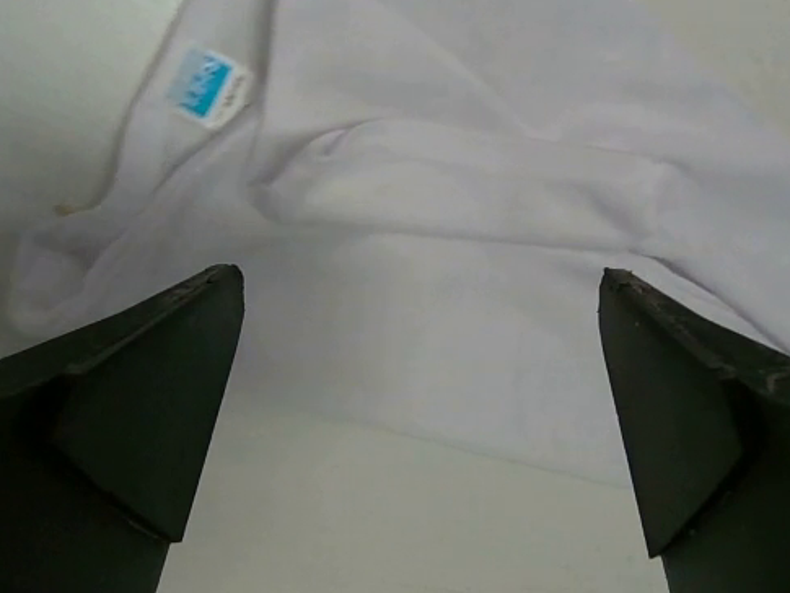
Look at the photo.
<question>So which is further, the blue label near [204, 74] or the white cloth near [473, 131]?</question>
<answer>The white cloth.</answer>
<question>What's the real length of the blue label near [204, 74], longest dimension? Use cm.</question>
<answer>2.1 centimetres.</answer>
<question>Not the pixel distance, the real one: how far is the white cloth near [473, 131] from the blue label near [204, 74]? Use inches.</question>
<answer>4.2 inches.</answer>
